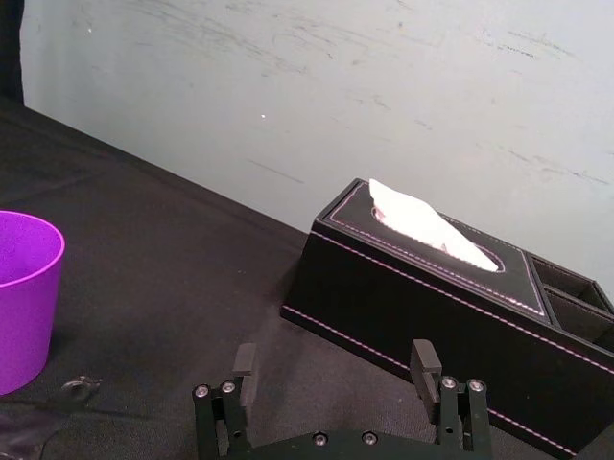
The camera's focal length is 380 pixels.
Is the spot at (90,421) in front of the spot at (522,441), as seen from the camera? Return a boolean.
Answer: true
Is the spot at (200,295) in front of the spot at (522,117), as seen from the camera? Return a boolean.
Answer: true
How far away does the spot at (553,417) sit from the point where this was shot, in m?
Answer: roughly 0.262 metres
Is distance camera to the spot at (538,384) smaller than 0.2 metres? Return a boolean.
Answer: false
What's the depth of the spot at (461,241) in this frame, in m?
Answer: roughly 0.295 metres
